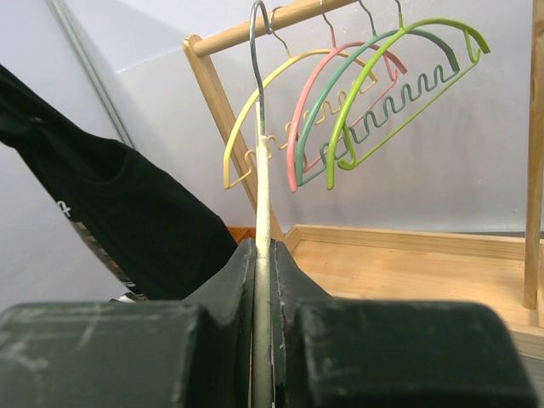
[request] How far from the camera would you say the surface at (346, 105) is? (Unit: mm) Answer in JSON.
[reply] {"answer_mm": 405}
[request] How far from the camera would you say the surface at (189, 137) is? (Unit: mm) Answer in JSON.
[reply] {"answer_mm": 1016}
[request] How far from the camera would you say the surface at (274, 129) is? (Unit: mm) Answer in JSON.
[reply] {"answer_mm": 891}
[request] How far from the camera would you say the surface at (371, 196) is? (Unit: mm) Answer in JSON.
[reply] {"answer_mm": 877}
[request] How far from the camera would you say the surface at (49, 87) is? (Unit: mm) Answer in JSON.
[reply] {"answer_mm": 925}
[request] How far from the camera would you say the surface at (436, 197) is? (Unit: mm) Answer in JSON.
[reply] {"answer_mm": 805}
